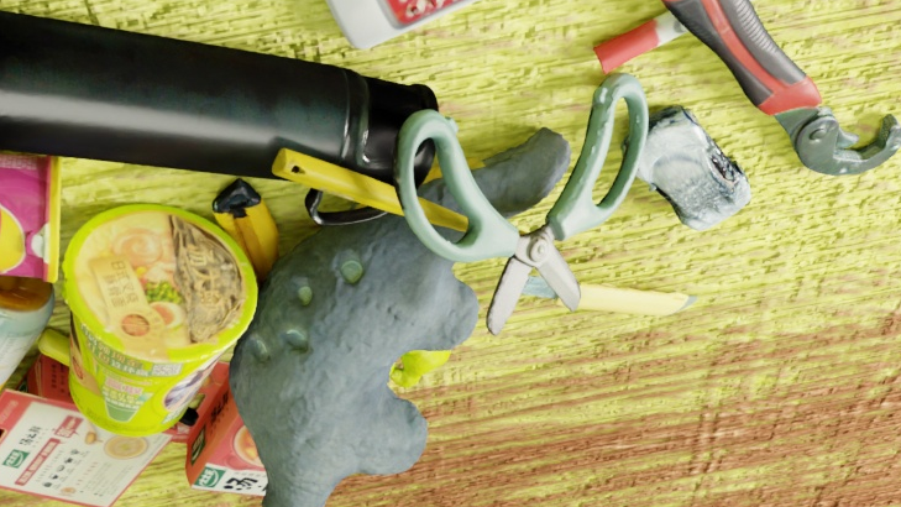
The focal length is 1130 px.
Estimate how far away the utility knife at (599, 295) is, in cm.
75.5
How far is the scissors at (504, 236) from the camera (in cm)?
62.6
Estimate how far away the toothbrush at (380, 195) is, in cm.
62.0
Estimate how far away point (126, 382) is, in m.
0.762
